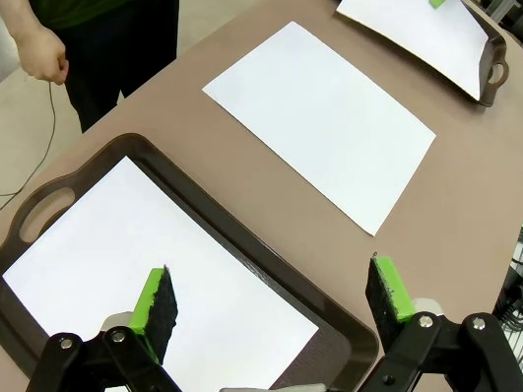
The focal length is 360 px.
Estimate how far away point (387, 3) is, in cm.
62.0
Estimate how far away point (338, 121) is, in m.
0.49
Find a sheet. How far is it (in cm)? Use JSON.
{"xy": [388, 3], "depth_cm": 62.0}
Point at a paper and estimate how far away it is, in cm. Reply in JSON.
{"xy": [358, 146], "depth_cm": 47.9}
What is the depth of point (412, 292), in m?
0.41
